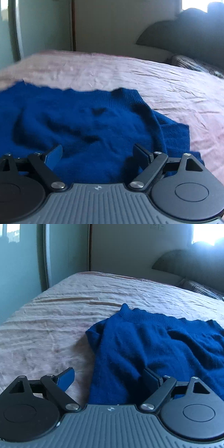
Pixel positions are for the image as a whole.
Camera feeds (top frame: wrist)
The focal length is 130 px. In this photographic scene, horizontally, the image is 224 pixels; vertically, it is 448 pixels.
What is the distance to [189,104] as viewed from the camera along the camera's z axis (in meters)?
0.30

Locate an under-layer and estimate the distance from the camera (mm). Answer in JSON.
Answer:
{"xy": [176, 136], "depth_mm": 190}

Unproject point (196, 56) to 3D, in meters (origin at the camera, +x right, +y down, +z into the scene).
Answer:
(0.899, -0.581, 1.123)

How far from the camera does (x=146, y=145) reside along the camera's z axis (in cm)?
17.0

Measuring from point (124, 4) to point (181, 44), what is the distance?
71.2 cm

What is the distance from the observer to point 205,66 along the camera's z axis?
2.935ft

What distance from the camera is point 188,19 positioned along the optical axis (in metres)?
0.95

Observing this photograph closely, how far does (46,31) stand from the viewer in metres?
0.97

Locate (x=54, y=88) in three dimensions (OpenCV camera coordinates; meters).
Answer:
(-0.135, -0.057, 0.295)

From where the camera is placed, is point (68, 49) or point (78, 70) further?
point (68, 49)

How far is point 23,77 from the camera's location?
364 mm

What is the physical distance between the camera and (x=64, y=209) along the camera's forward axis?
39mm

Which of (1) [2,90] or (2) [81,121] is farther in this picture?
(1) [2,90]

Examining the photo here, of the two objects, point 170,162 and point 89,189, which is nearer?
point 89,189

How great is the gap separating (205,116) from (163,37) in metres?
1.22

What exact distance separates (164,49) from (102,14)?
0.75 meters

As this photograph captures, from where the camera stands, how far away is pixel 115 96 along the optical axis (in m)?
0.27

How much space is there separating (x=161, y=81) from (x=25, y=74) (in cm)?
45.6
